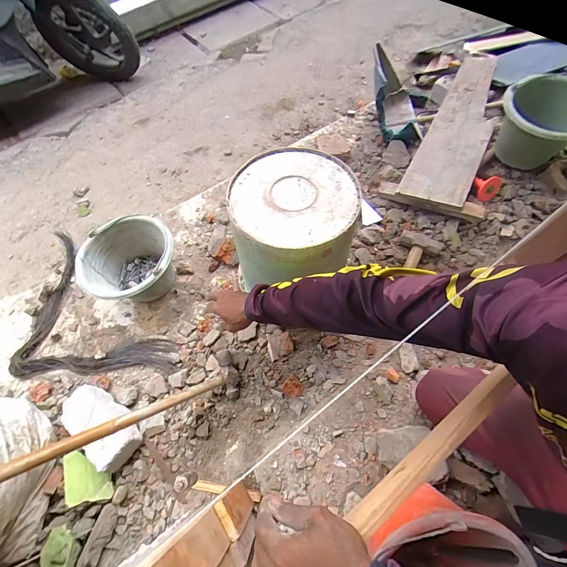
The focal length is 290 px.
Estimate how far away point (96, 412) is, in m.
0.667
